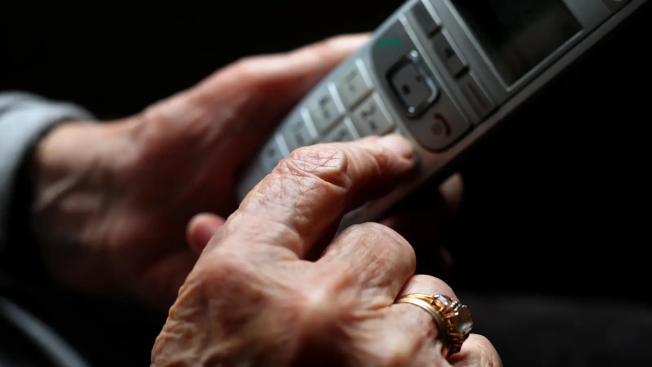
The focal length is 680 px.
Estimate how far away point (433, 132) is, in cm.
24.5
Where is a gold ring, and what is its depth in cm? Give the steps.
Location: (445, 319)
Edges: (419, 293), (465, 339)
Span in pixels = √((465 − 419)² + (339 − 293)²) = 65 px
Physical span ≈ 1.9 cm
Distance = focal length × physical span ÷ span in pixels = 680 × 1.9 ÷ 65 = 19.9 cm
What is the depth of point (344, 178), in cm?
20.2
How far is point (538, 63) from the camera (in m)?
0.229
